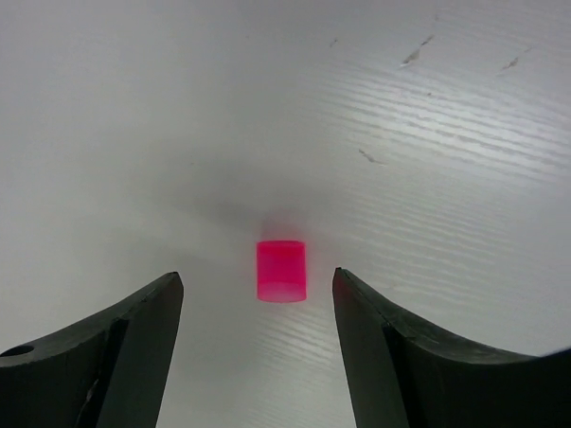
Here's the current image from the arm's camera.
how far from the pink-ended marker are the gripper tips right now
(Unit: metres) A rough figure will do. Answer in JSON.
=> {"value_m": 0.04}
